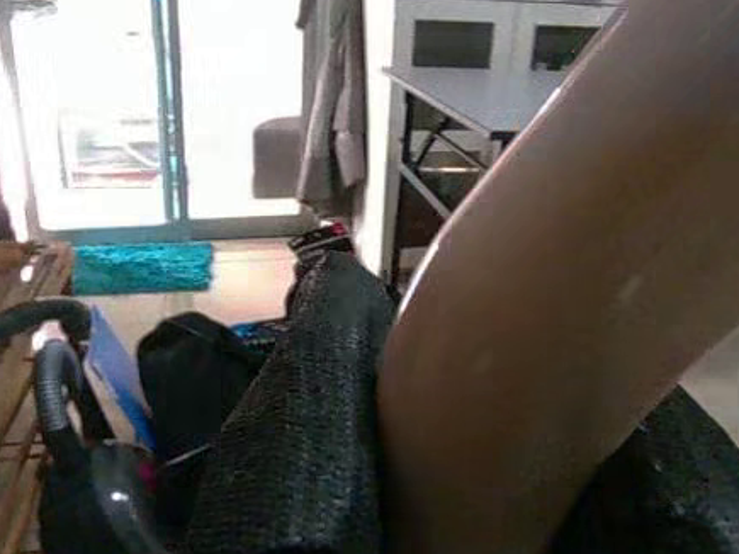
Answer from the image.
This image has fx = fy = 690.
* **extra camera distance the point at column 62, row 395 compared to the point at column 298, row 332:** 84.1 centimetres
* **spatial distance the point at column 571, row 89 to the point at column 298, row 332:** 3.3 centimetres
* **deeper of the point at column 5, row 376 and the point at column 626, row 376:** the point at column 5, row 376
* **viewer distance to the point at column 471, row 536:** 6.3 centimetres
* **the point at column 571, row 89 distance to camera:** 6.0 centimetres
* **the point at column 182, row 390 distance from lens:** 98.3 centimetres
